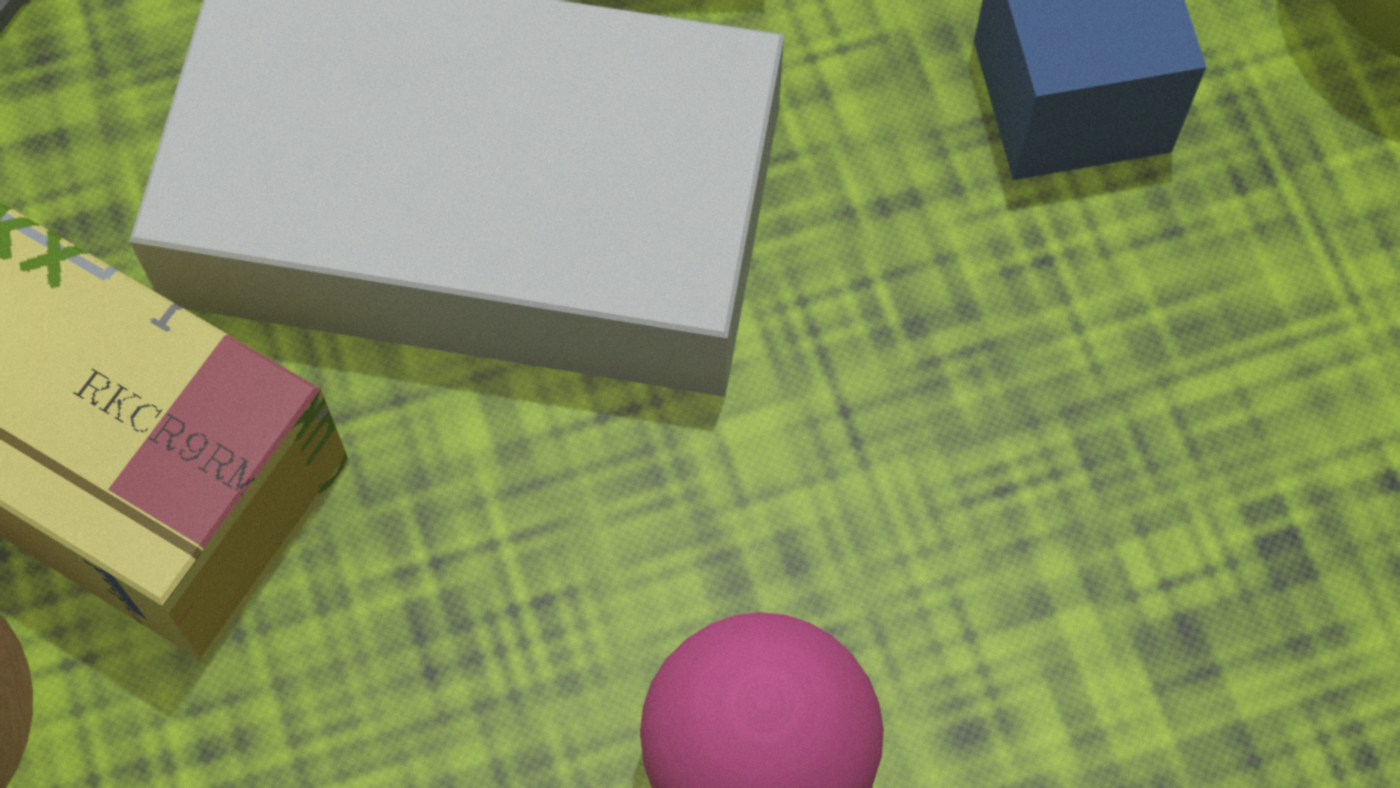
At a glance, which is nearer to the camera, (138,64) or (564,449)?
(564,449)

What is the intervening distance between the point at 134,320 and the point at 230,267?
0.024 m

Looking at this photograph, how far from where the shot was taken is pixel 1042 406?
1.382 ft

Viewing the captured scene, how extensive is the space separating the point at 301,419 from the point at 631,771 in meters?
0.085

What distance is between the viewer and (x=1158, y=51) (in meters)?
0.414

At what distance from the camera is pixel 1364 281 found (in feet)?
1.415

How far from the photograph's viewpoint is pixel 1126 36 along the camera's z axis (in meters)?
0.415

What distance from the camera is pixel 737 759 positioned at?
356 millimetres

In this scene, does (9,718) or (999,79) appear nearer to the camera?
(9,718)

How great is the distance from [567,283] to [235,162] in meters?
0.066

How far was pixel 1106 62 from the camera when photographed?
41.3 cm

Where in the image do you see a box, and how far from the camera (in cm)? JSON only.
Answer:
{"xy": [470, 179], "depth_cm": 40.7}

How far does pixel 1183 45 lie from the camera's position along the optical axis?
1.358 feet

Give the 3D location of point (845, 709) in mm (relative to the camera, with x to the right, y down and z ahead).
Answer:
(24, 51, 361)

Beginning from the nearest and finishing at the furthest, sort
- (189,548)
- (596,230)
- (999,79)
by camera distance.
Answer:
(189,548), (596,230), (999,79)

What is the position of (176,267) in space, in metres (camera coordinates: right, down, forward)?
(-0.096, -0.023, 0.410)

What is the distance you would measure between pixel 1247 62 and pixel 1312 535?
0.101 metres

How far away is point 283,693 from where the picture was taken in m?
0.399
